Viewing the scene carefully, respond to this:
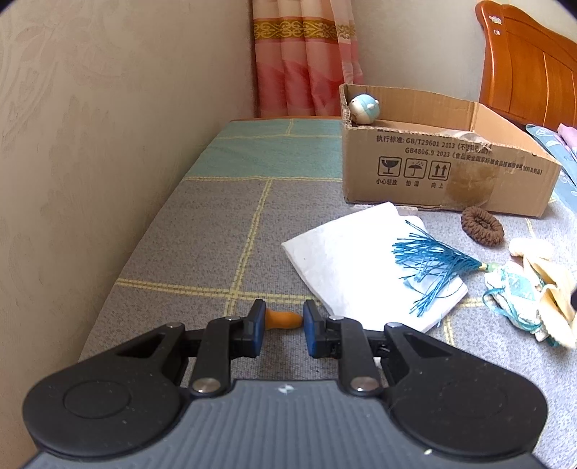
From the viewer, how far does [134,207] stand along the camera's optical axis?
0.247m

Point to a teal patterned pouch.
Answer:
[515,296]

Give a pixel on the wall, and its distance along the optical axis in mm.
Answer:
(90,162), 179 mm

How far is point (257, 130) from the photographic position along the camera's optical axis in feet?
1.345

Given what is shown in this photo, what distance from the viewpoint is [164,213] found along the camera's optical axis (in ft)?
0.866

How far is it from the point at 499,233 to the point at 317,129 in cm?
30.6

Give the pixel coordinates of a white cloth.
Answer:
[346,260]

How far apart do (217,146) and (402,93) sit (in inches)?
12.34

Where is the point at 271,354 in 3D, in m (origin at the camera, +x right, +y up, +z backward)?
(-0.008, -0.066, -0.150)

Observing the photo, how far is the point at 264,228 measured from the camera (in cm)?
23.3

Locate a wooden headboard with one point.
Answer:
[530, 72]

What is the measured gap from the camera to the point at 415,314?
15.2 cm

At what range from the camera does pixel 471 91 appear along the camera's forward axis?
886 millimetres

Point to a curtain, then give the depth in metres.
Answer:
(306,58), 0.624 metres

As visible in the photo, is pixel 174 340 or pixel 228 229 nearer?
pixel 174 340

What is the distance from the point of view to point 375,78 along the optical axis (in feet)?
3.132

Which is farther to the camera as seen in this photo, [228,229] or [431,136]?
[228,229]

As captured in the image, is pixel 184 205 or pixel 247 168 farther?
pixel 247 168

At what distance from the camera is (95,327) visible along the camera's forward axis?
6.54 inches

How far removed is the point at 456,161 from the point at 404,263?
116 mm

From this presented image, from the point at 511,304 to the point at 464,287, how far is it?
0.040 m

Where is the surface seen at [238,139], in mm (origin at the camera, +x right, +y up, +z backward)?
(-72, 157, -387)
